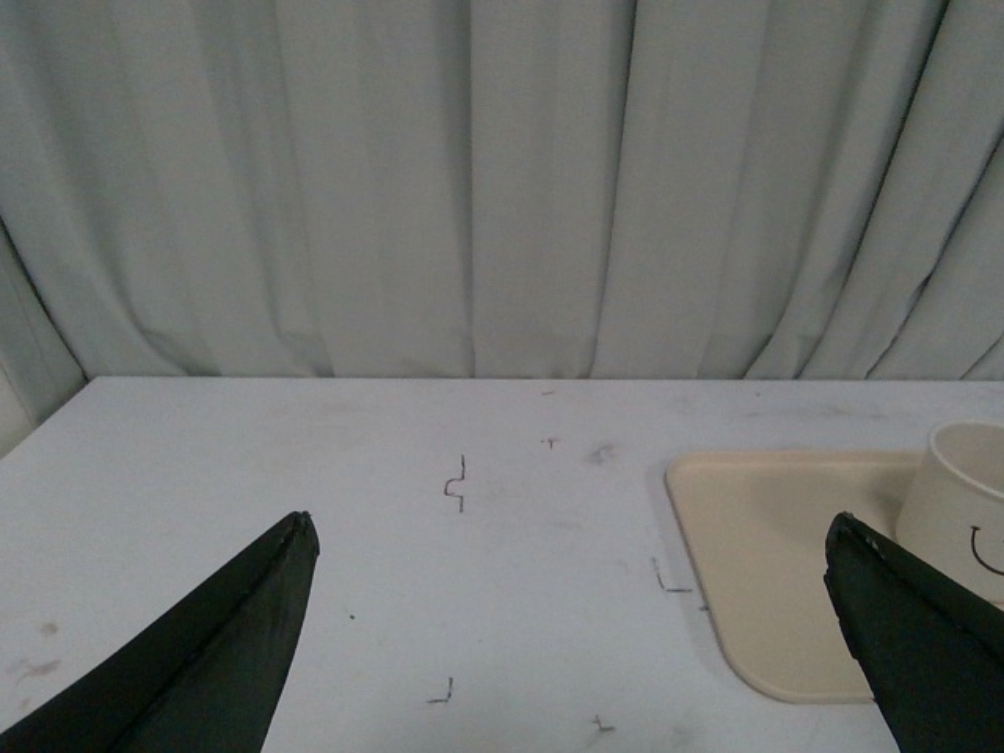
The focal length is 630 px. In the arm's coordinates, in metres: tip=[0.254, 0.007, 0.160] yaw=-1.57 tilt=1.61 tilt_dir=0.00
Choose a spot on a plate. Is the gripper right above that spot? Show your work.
Plate: pixel (771, 535)
Spot straight below the gripper: below the picture
Gap right in the picture: about 0.194 m
Gap up in the picture: about 0.269 m
Picture right, in the arm's axes = (cos(yaw), sin(yaw)) = (cos(-1.57), sin(-1.57)) = (0.001, -1.000)
Picture up, in the arm's axes = (-sin(yaw), cos(yaw)) = (1.000, 0.001)
Move = gap right * picture right + gap up * picture up = 0.194 * (0.001, -1.000) + 0.269 * (1.000, 0.001) = (0.269, -0.194) m
New position = tip + move = (0.254, 0.007) + (0.269, -0.194) = (0.523, -0.187) m
Length of the move = sqrt(0.269^2 + (-0.194)^2) = 0.332 m
Lined up (within 0.02 m)? 0.332 >= 0.02, so no
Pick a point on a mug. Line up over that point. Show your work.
Mug: pixel (960, 510)
Spot straight below the gripper: below the picture
Gap right in the picture: about 0.264 m
Gap up in the picture: about 0.204 m
Picture right, in the arm's axes = (cos(yaw), sin(yaw)) = (cos(-1.57), sin(-1.57)) = (0.001, -1.000)
Picture up, in the arm's axes = (-sin(yaw), cos(yaw)) = (1.000, 0.001)
Move = gap right * picture right + gap up * picture up = 0.264 * (0.001, -1.000) + 0.204 * (1.000, 0.001) = (0.204, -0.264) m
New position = tip + move = (0.254, 0.007) + (0.204, -0.264) = (0.458, -0.257) m
Length of the move = sqrt(0.204^2 + (-0.264)^2) = 0.334 m
Lined up already (within 0.02 m)? 0.334 >= 0.02, so no
